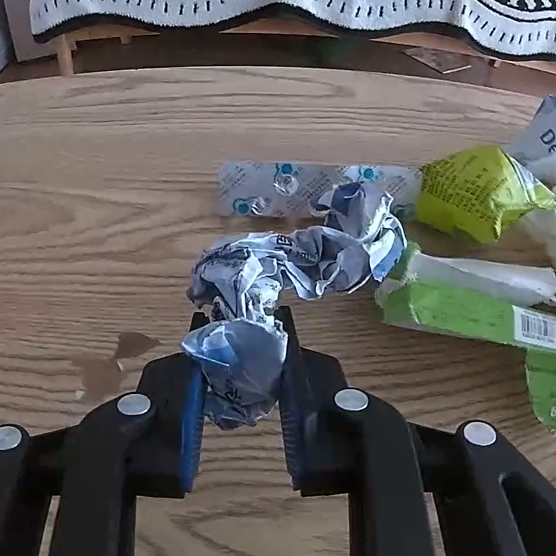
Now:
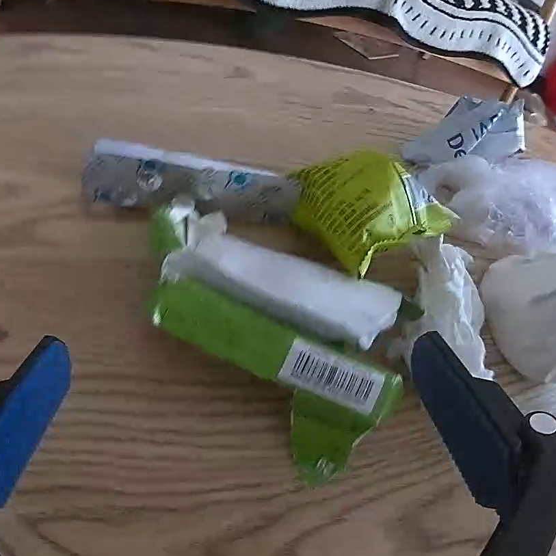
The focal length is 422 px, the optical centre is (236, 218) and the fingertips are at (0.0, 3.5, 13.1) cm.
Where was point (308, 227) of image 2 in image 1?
[434, 213]
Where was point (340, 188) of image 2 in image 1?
[460, 172]
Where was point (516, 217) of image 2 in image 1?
out of view
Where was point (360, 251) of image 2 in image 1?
[491, 217]
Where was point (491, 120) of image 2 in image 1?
out of view
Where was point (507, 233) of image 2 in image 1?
out of view
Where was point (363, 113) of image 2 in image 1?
[458, 120]
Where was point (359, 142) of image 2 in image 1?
[462, 145]
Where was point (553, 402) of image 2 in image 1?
out of view
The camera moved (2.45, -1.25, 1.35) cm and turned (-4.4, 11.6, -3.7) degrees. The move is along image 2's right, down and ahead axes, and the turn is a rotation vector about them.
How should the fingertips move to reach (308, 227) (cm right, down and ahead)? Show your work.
Same point in image 1: (434, 213)
Lens distortion: too large to triangulate
Depth by eye ~ 21.5 cm
Right of the camera = (x - centre x) * depth / focal length = (308 - 236) * 21.5 / 422 = 3.7 cm
Down from the camera = (y - centre y) * depth / focal length = (227 - 218) * 21.5 / 422 = 0.5 cm
Offset = (right, down, depth) - fingertips = (3.7, 0.5, 21.5) - (0.0, 3.5, 13.1) = (3.7, -3.0, 8.4) cm
Would the fingertips close on that exact spot? no
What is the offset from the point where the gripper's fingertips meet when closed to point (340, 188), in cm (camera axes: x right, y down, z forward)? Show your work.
Same point in image 1: (460, 172)
Lens distortion: too large to triangulate
Depth by eye ~ 19.8 cm
Right of the camera ~ 5.0 cm
Down from the camera ~ -1.5 cm
Offset = (right, down, depth) - fingertips = (5.0, -1.5, 19.8) - (0.0, 3.5, 13.1) = (5.0, -5.0, 6.7) cm
Would the fingertips close on that exact spot? no
